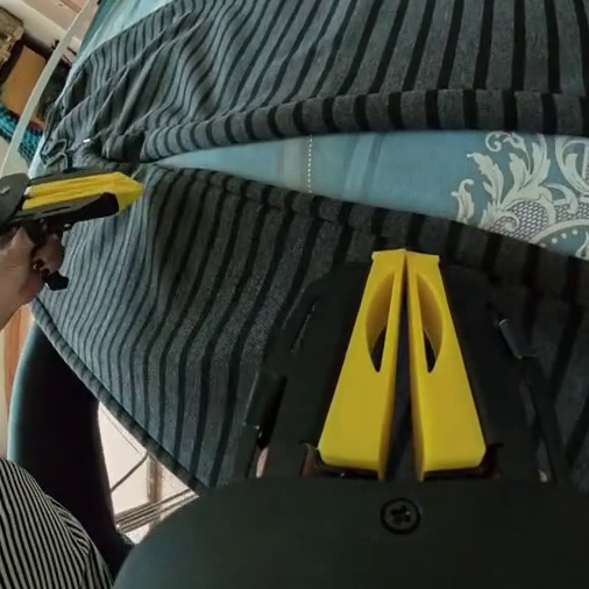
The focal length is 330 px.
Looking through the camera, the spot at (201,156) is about 12.6 in away.
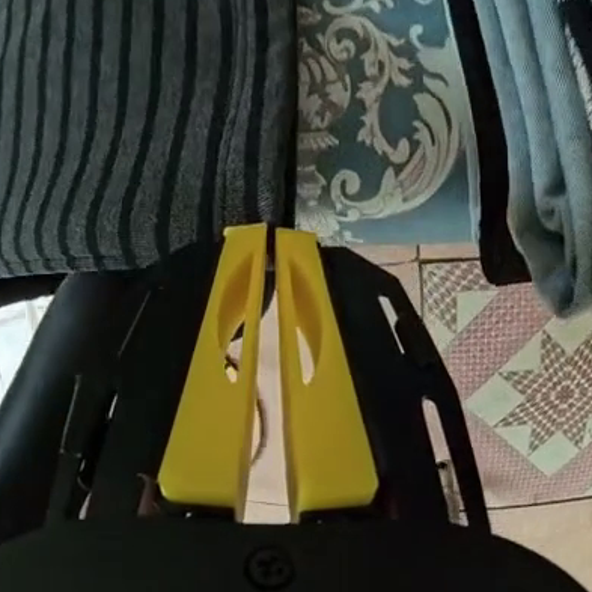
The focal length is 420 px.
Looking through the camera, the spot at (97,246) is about 10.6 in away.
